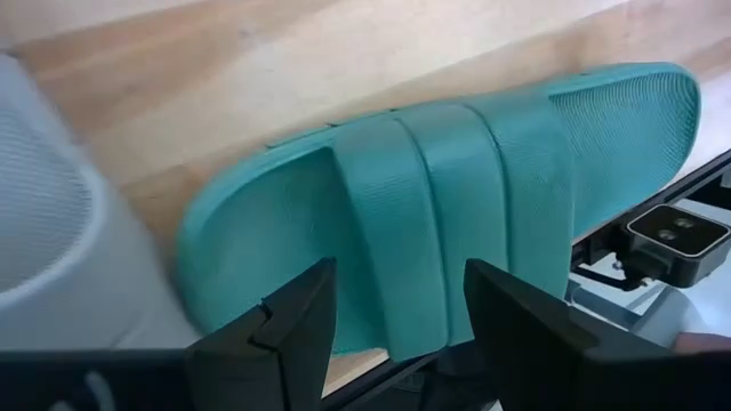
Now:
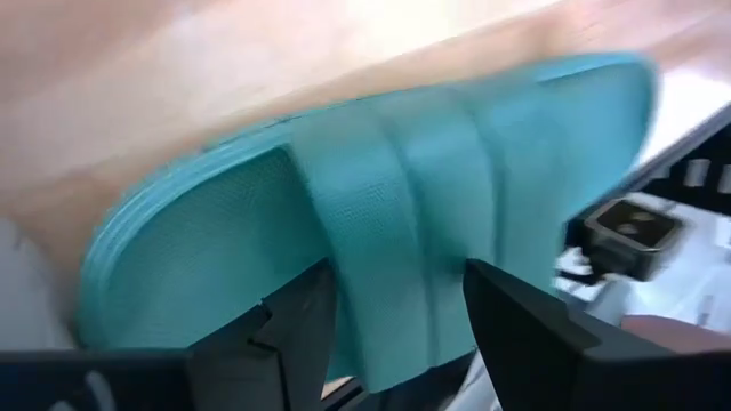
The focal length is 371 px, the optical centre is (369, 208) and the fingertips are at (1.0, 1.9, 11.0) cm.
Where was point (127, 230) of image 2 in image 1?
[208, 208]
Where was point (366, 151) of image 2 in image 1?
[392, 154]
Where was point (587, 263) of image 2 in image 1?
[620, 267]
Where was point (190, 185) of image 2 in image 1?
[256, 175]
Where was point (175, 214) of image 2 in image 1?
[244, 197]
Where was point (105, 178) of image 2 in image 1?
[196, 171]
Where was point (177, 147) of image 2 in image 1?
[250, 149]
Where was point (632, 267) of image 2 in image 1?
[668, 272]
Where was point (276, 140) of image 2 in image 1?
[323, 143]
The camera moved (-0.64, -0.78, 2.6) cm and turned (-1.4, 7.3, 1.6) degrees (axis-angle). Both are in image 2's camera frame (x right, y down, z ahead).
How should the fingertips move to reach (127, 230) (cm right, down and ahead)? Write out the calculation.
Same point in image 1: (208, 208)
Lens distortion: small
Corrected for the turn = (208, 208) rotated by (1.4, -7.3, -1.6) degrees = (148, 204)
Shift in y = 204 - 230 = -26 px
Pixels from centre = 204 - 208 = -4 px
Depth = (focal length · move down - pixels from centre · move ahead) / shift = (371 · (-0.78) - (-4) · 2.6) / (-26) = (-289.38 - (-10.4)) / (-26) = -278.98 / (-26) = 10.7 cm
Right of the camera = (x - centre x) · depth / focal length = (127 - 369) · 10.7 / 371 = -7.0 cm
Down from the camera = (y - centre y) · depth / focal length = (230 - 208) · 10.7 / 371 = 0.6 cm
Offset = (right, down, depth) - fingertips = (-7.0, 0.6, 10.7) - (1.0, 1.9, 11.0) = (-8.0, -1.3, -0.3) cm
Between the fingers? no
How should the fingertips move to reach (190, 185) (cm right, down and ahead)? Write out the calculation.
Same point in image 1: (256, 175)
Lens distortion: small
Corrected for the turn = (256, 175) rotated by (1.4, -7.3, -1.6) degrees = (201, 168)
Shift in y = 168 - 185 = -17 px
Pixels from centre = 168 - 208 = -40 px
Depth = (focal length · move down - pixels from centre · move ahead) / shift = (371 · (-0.78) - (-40) · 2.6) / (-17) = (-289.38 - (-104)) / (-17) = -185.38 / (-17) = 10.9 cm
Right of the camera = (x - centre x) · depth / focal length = (190 - 369) · 10.9 / 371 = -5.3 cm
Down from the camera = (y - centre y) · depth / focal length = (185 - 208) · 10.9 / 371 = -0.7 cm
Offset = (right, down, depth) - fingertips = (-5.3, -0.7, 10.9) - (1.0, 1.9, 11.0) = (-6.3, -2.6, -0.1) cm
Between the fingers? no
